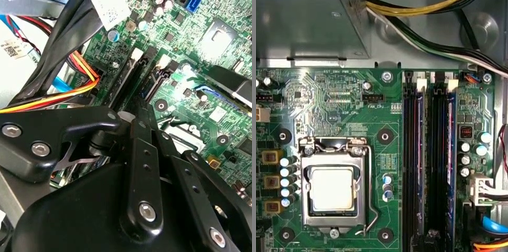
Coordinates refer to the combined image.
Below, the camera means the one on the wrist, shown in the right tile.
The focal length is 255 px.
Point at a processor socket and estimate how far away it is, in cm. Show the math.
Location: (334, 189)
Edge pixels: (334, 137), (334, 227)
Size in pixels = 227 - 137 = 90 px
Real size ≈ 6.6 cm
Depth = focal length · real size / size in pixels = 255 · 6.6 / 90 = 18.7 cm
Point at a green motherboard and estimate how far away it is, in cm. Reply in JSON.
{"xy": [331, 112], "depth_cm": 18.6}
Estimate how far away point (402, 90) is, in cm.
18.4
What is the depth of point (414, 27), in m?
0.193
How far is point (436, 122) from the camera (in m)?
0.179
